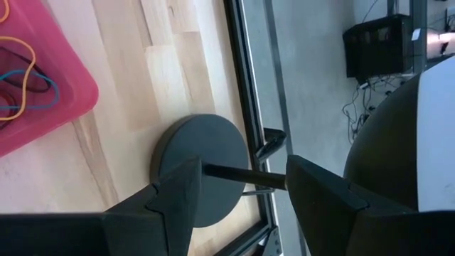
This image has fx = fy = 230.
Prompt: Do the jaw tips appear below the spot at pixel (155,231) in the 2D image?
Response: no

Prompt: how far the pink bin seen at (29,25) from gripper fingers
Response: 251 mm

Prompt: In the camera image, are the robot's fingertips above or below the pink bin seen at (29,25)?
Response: below

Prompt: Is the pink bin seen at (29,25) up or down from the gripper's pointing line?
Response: up

